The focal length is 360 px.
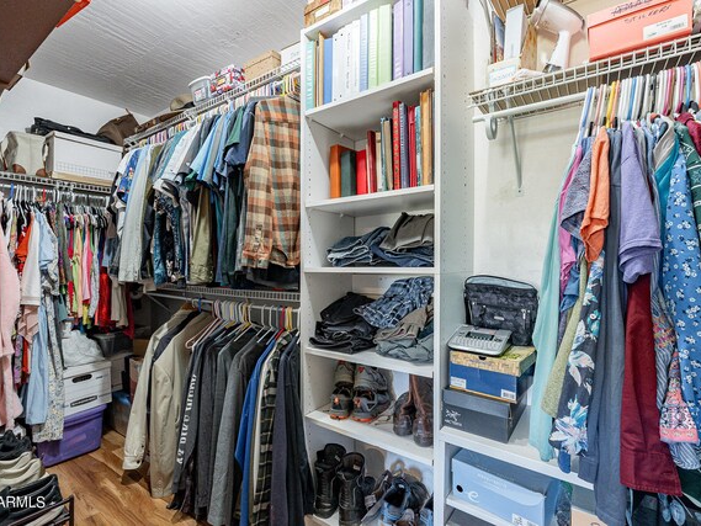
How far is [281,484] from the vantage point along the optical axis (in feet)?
4.34

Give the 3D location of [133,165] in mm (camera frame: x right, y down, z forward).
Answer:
(-1289, -578, 2114)

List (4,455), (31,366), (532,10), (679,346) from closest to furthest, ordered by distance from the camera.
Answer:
1. (679,346)
2. (532,10)
3. (4,455)
4. (31,366)

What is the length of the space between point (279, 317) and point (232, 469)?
69cm

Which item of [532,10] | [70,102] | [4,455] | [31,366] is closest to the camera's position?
[532,10]

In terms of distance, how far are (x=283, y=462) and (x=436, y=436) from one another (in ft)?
1.94

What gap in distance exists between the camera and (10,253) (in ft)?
6.87

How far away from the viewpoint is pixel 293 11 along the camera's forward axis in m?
1.93

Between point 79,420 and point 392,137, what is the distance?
267 centimetres

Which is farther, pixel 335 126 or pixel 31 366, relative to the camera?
pixel 31 366

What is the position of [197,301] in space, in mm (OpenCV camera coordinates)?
(-941, 235, 2189)

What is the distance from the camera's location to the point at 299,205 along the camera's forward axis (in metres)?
1.49

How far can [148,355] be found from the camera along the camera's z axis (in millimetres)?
1975

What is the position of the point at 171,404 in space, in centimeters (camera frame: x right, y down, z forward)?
(-96, 76, 190)

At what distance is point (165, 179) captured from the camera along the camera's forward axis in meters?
1.64

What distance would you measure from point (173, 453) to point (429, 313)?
1.59m

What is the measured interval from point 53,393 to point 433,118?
8.84ft

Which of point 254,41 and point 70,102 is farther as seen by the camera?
point 70,102

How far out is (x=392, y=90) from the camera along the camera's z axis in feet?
4.05

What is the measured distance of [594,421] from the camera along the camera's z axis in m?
0.80

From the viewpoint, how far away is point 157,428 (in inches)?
73.5

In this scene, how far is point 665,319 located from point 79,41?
305 cm

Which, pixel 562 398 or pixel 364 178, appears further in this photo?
pixel 364 178
